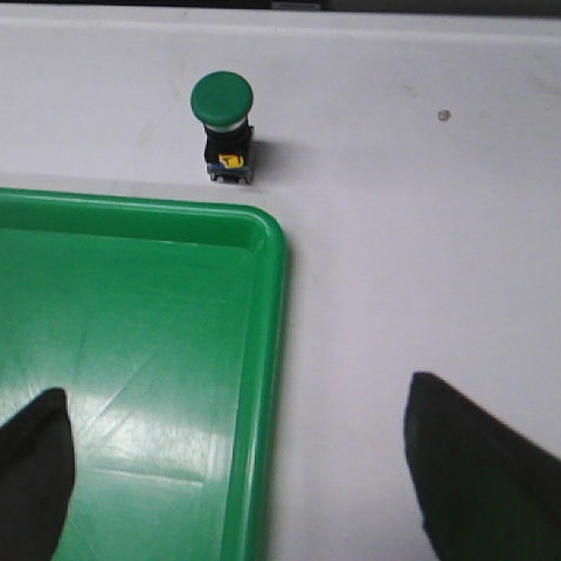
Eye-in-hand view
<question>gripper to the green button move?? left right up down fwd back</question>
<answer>left: 0.011 m, up: 0.044 m, forward: 0.259 m</answer>
